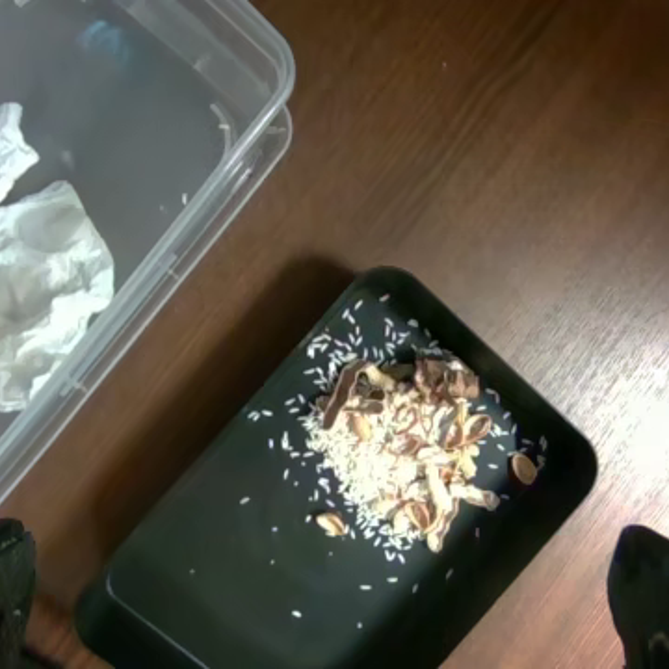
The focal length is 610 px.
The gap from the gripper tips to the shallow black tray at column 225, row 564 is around 0.300 m.
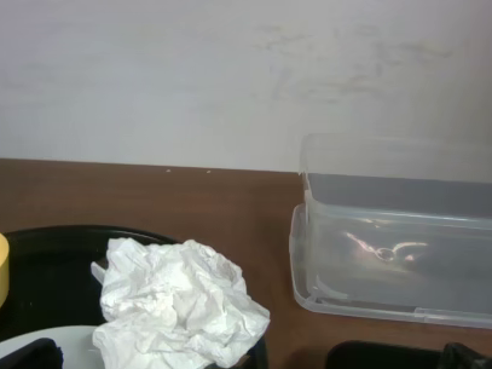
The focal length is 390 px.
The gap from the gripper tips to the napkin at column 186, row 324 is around 0.186 m.
